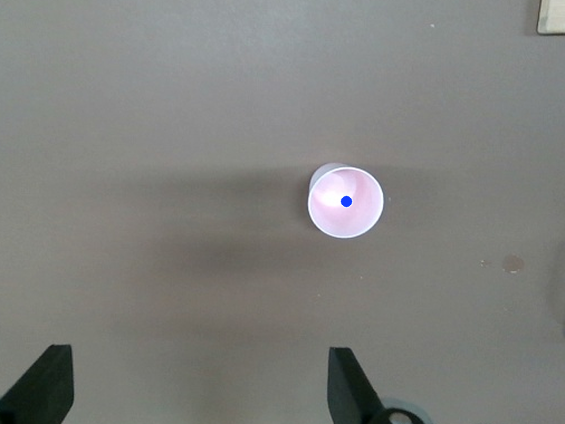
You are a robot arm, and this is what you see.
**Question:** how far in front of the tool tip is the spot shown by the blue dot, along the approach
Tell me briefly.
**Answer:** Estimated 14.3in.

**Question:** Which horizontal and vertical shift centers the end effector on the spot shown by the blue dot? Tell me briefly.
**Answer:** 5.9in right and 0.8in up in the gripper's frame.

